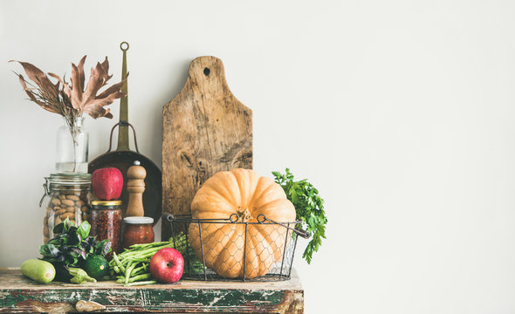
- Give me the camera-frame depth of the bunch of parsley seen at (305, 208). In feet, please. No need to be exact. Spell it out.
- Five feet
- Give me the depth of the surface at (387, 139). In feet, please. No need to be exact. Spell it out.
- Six feet
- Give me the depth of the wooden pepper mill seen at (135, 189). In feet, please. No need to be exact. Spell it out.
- Five feet
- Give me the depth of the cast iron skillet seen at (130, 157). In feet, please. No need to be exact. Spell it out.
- Six feet
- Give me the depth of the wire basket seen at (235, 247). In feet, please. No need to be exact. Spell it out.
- Five feet
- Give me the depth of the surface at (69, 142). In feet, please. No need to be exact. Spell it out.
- Five feet
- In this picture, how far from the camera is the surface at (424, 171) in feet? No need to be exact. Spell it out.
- Six feet
